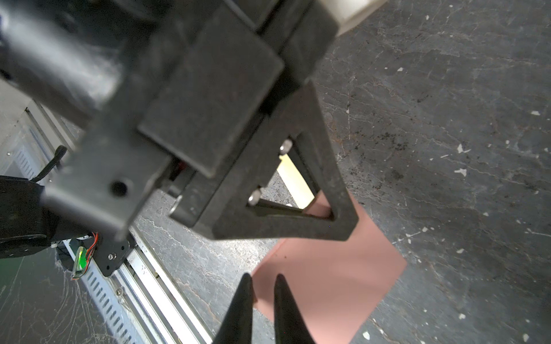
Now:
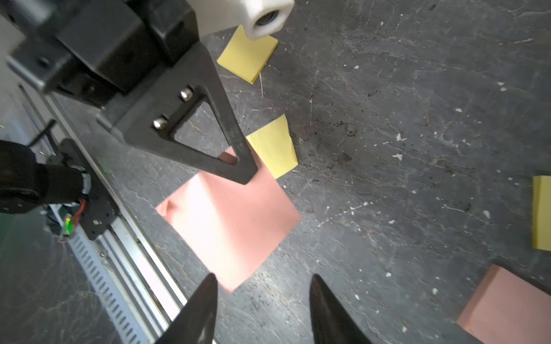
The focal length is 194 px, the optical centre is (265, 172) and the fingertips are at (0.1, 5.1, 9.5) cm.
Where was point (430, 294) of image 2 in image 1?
[519, 341]
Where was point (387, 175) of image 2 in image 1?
[450, 195]
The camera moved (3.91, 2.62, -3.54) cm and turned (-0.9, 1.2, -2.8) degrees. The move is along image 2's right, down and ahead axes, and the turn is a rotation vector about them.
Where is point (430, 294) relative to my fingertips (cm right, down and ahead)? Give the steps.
Same point in image 1: (519, 341)
Lens distortion: small
Without the rotation = (519, 341) rotated by (0.9, -1.2, 2.8) degrees = (497, 343)
Parallax in x = 497 - 430 = 67 px
Pixels from centre = 497 - 265 = 232 px
Depth = (focal length · move right - pixels from centre · move ahead) / parallax = (194 · 3.91 - 232 · (-3.54)) / 67 = (758.54 - (-821.28)) / 67 = 1579.82 / 67 = 23.6 cm
Right of the camera ≈ 20.2 cm
Down from the camera ≈ 13.9 cm
Offset = (right, down, depth) - fingertips = (20.2, 13.9, 23.6) - (0.1, 5.1, 9.5) = (20.1, 8.8, 14.1) cm
Between the fingers? no
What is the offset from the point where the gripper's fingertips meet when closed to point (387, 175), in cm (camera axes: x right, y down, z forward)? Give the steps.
Same point in image 1: (450, 195)
Lens distortion: small
Without the rotation = (450, 195) rotated by (0.9, -1.2, 2.8) degrees = (441, 200)
Parallax in x = 441 - 387 = 54 px
Pixels from centre = 441 - 265 = 176 px
Depth = (focal length · move right - pixels from centre · move ahead) / parallax = (194 · 3.91 - 176 · (-3.54)) / 54 = (758.54 - (-623.04)) / 54 = 1381.58 / 54 = 25.6 cm
Right of the camera = (x - centre x) · depth / focal length = (387 - 265) · 25.6 / 194 = 16.1 cm
Down from the camera = (y - centre y) · depth / focal length = (175 - 172) · 25.6 / 194 = 0.4 cm
Offset = (right, down, depth) - fingertips = (16.1, 0.4, 25.6) - (0.1, 5.1, 9.5) = (16.0, -4.7, 16.1) cm
Between the fingers? no
